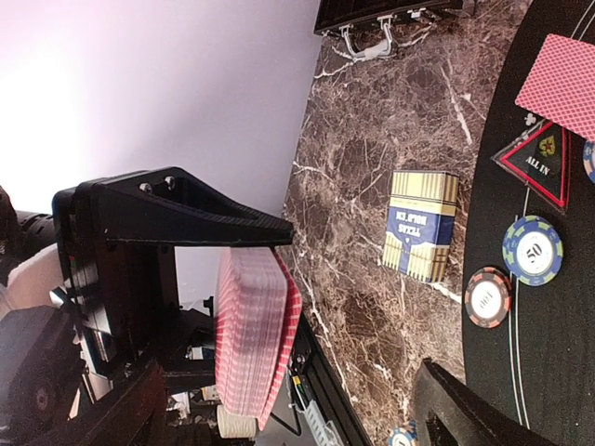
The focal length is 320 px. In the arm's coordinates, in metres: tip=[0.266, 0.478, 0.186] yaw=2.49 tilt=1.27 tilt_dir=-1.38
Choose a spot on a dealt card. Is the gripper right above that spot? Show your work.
Dealt card: at (552, 87)
Where the gripper would land: (290, 385)
Offset right in the image: about 0.052 m
Offset up in the image: about 0.144 m
Image right, in the arm's axes = (cos(yaw), sin(yaw)) = (cos(2.49), sin(2.49)) = (-0.795, 0.606)
Image up, in the arm's axes = (-sin(yaw), cos(yaw)) = (-0.606, -0.795)
Move = offset right * image right + offset up * image up = 0.052 * (-0.795, 0.606) + 0.144 * (-0.606, -0.795) = (-0.129, -0.083) m
Goal = tip + move = (0.266, 0.478) + (-0.129, -0.083) = (0.137, 0.395) m
Length of the move = sqrt((-0.129)^2 + (-0.083)^2) = 0.153 m
Lined up (within 0.02 m)? 0.153 >= 0.02, so no
